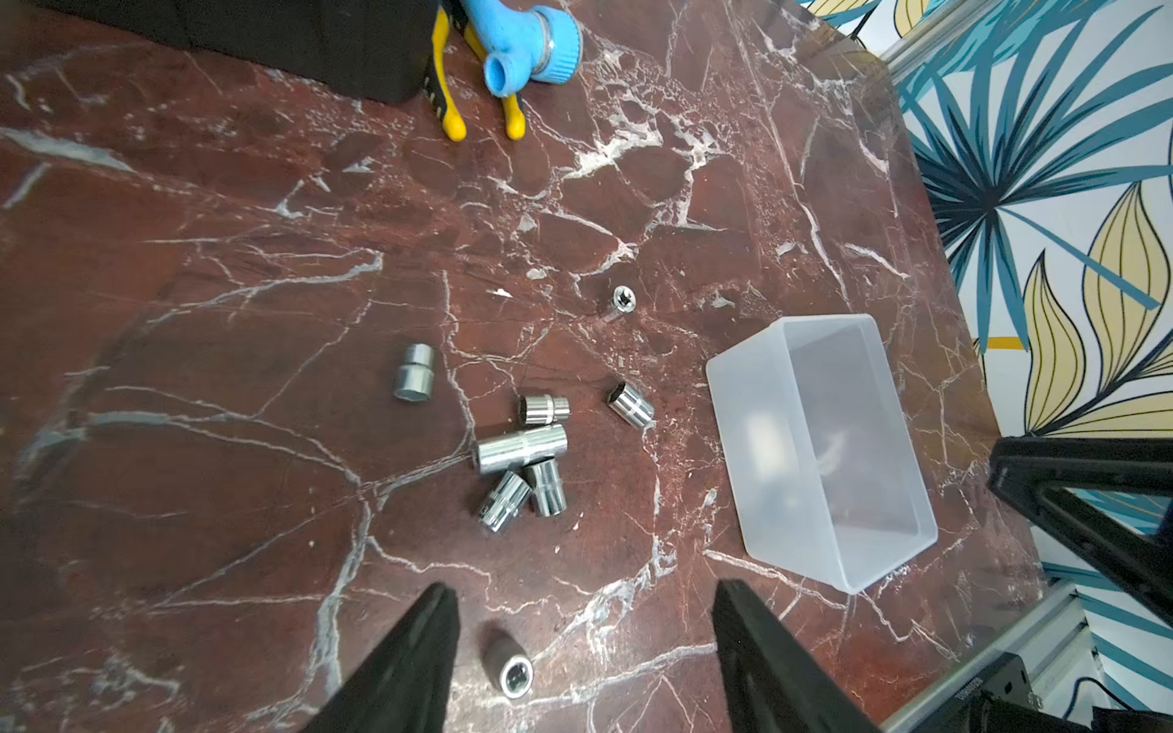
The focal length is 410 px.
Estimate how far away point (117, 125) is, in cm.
17.4
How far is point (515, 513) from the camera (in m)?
0.201
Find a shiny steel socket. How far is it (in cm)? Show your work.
Location: (498, 454)
Endpoints: (473, 460), (566, 437)
Size in pixels = sqrt((566 - 473)^2 + (460 - 437)^2) = 96 px
True size ≈ 4.9 cm
Depth = focal length * true size / size in pixels = 410 * 4.9 / 96 = 20.9 cm
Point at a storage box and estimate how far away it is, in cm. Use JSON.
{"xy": [840, 502], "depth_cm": 31.4}
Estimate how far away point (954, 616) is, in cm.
38.1
